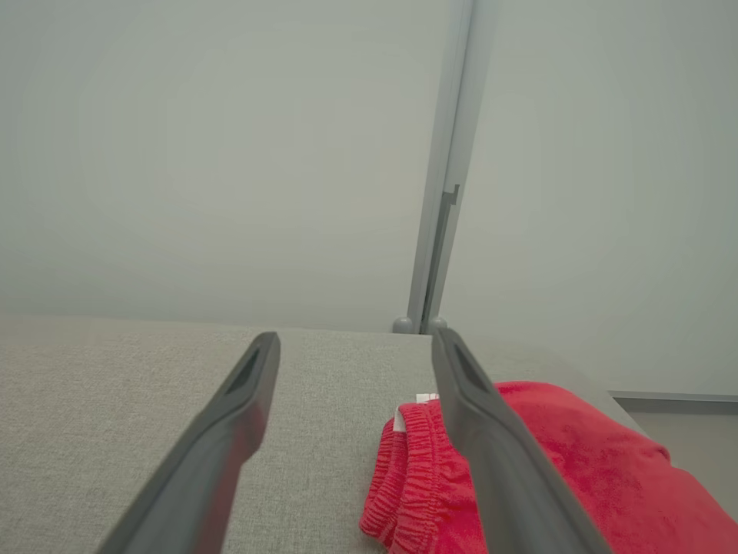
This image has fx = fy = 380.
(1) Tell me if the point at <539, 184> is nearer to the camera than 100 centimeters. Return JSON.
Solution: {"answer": true}
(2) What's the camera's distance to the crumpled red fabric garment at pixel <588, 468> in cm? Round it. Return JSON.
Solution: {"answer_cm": 20}
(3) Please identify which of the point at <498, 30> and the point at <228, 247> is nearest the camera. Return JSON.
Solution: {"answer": "point at <498, 30>"}
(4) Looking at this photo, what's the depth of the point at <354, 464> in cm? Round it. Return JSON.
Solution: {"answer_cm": 27}
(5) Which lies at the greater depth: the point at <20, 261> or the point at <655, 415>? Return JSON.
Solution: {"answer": "point at <655, 415>"}
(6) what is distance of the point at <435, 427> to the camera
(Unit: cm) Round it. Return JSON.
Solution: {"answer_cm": 23}
